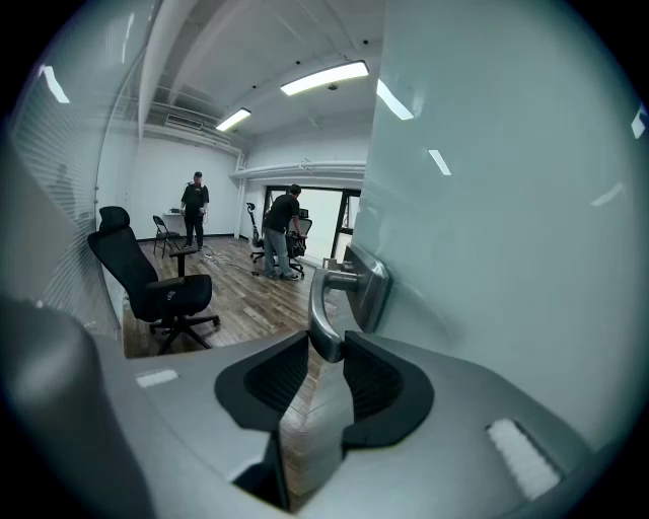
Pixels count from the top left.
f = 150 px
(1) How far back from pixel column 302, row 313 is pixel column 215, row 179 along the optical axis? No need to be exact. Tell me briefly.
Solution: 1.7 m more distance.
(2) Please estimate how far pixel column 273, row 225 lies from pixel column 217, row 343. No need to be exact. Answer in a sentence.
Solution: It's about 1.6 m.
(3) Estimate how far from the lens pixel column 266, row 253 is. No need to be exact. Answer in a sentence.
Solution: I'd say 2.3 m.
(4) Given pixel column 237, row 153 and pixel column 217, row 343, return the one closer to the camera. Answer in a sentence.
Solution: That would be pixel column 217, row 343.
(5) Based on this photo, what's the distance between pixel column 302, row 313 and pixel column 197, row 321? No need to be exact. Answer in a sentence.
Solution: I get 1.0 m.
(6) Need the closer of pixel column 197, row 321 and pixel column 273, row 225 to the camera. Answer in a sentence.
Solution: It looks like pixel column 197, row 321 is nearer.
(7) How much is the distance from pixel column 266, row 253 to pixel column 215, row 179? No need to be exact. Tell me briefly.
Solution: approx 3.0 m
